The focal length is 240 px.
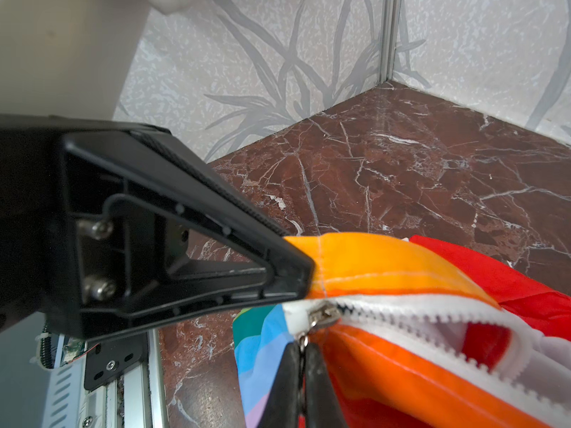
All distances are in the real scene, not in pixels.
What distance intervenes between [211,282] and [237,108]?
0.58 metres

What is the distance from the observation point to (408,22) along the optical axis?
0.60 m

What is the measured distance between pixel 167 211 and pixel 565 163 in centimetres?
57.2

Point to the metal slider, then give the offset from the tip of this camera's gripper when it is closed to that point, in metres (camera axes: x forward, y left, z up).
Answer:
(323, 315), offset (-0.006, -0.010, 0.016)

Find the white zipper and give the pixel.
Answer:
[428, 315]

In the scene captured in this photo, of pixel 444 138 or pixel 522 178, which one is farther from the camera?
pixel 444 138

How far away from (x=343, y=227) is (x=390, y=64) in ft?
1.86

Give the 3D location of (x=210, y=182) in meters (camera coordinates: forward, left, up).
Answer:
(0.088, 0.027, 0.010)

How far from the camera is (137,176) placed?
2.78 inches

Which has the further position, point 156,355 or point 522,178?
point 522,178

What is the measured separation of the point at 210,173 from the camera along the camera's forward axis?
9.2cm

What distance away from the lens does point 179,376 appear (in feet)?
0.94

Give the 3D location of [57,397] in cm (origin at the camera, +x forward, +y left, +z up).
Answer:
(29.9, 26.8, -20.4)

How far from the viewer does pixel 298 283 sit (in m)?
0.08

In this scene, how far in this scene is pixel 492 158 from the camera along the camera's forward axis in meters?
0.41

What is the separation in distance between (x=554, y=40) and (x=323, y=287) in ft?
2.02

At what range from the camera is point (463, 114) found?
0.50 metres

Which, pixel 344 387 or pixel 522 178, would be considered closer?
pixel 344 387

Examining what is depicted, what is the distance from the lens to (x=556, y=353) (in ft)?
0.64
